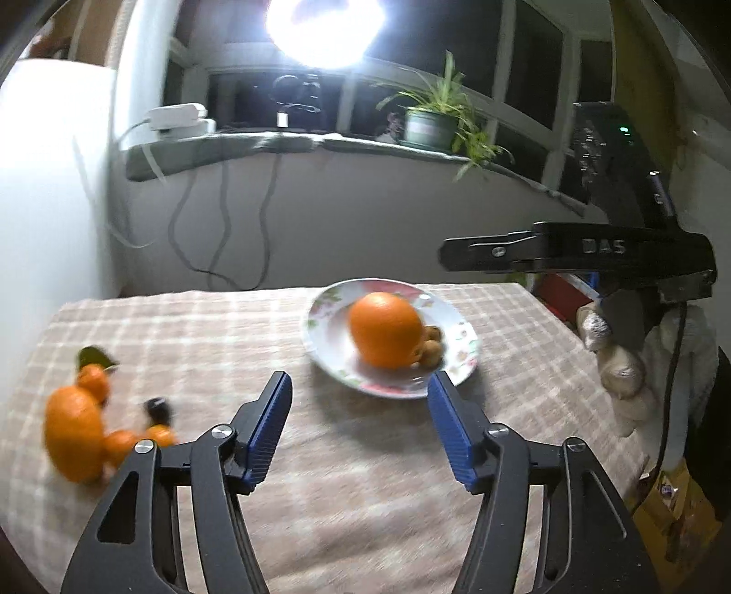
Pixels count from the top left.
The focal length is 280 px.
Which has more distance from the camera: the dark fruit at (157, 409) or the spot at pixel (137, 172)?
The spot at pixel (137, 172).

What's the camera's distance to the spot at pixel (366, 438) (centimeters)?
~20.5cm.

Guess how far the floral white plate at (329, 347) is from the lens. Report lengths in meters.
~0.262m.

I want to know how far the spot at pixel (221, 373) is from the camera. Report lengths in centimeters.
~23.3cm.

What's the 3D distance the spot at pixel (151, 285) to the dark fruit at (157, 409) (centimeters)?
~52.0cm.

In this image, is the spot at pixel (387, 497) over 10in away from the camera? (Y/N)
N.

